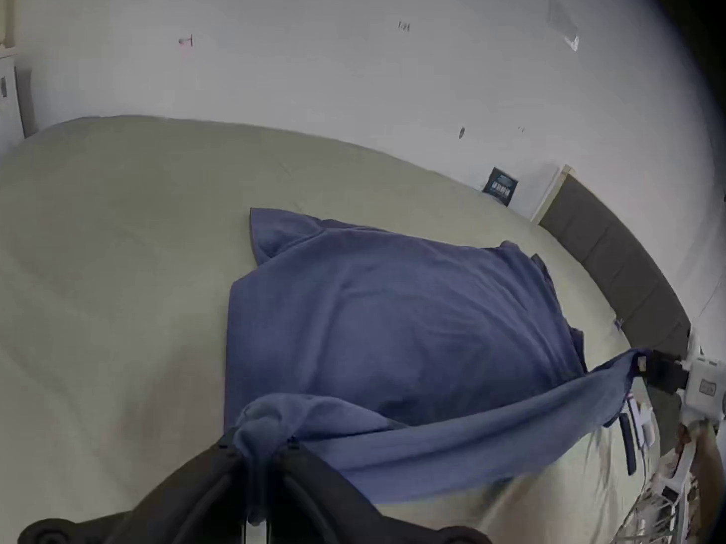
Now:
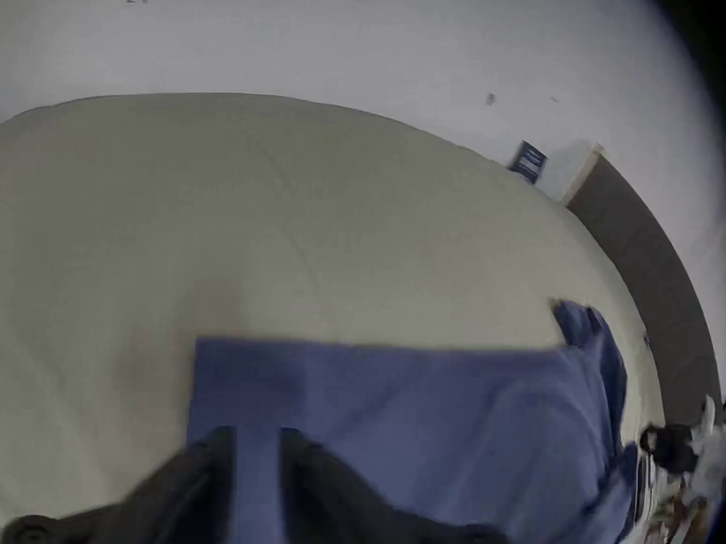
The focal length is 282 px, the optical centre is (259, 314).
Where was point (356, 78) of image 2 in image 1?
[349, 117]
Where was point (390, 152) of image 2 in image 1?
[368, 169]
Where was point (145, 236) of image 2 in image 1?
[206, 194]
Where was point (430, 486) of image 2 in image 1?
[390, 322]
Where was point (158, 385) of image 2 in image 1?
[219, 252]
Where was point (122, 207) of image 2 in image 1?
[187, 179]
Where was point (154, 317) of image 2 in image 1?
[215, 226]
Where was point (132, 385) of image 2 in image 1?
[203, 252]
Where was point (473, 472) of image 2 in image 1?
[423, 325]
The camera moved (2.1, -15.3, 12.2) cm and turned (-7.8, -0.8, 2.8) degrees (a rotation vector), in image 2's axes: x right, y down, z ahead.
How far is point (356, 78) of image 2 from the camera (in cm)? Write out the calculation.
Same point in image 1: (349, 117)
Lens distortion: too large to triangulate
Depth by eye ≈ 52.9 cm
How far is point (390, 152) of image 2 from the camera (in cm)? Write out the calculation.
Same point in image 1: (368, 169)
Lens distortion: too large to triangulate
Depth by eye ≈ 41.5 cm
